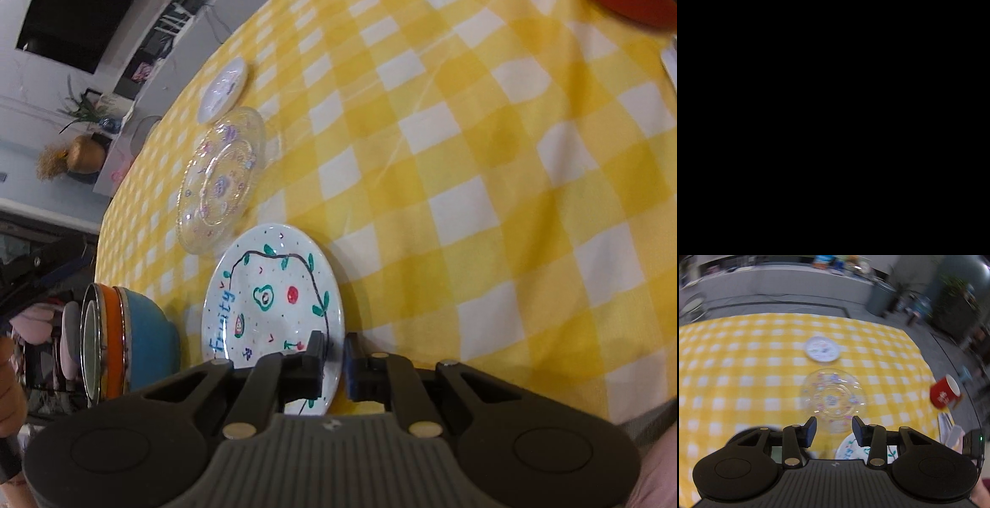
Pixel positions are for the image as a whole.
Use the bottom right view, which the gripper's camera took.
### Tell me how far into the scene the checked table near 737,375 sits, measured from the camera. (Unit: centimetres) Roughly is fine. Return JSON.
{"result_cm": 27}

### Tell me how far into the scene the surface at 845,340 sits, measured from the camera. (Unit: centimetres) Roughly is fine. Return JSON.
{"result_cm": 43}

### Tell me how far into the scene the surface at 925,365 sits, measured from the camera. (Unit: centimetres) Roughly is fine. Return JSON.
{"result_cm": 50}

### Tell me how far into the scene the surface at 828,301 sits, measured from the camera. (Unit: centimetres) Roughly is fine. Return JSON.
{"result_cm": 139}

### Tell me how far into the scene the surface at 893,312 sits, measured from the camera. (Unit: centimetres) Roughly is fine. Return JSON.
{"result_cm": 174}

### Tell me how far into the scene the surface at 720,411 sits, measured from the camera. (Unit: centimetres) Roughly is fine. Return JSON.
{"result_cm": 22}

